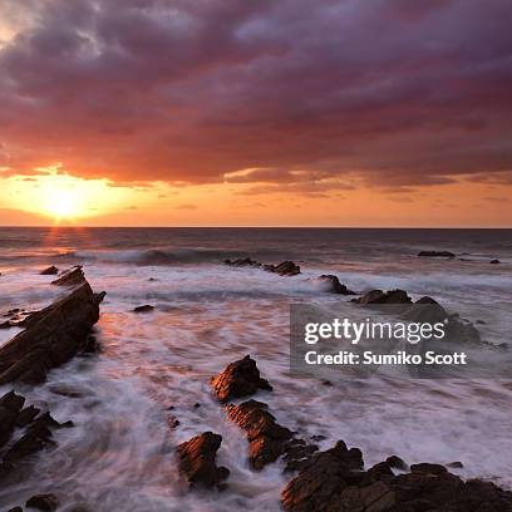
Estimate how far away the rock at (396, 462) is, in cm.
693.8
